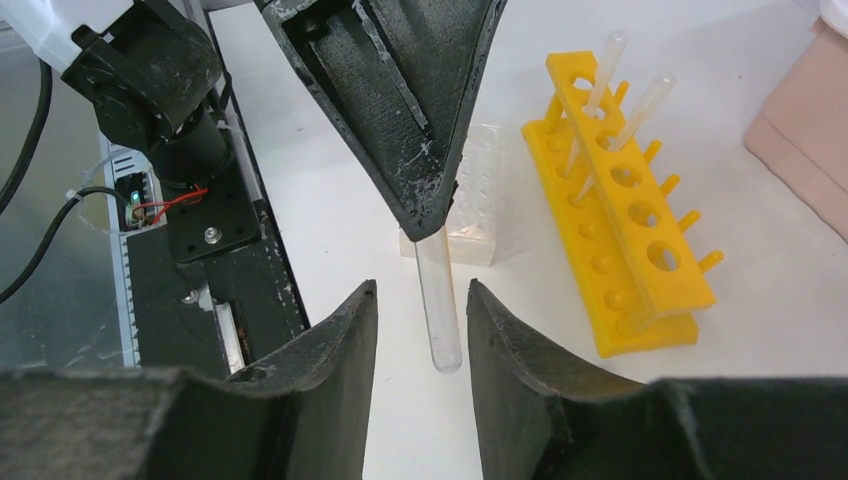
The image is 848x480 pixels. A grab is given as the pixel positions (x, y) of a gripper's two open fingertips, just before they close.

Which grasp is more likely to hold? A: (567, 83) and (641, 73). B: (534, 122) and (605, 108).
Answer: A

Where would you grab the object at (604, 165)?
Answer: [[632, 89], [656, 141]]

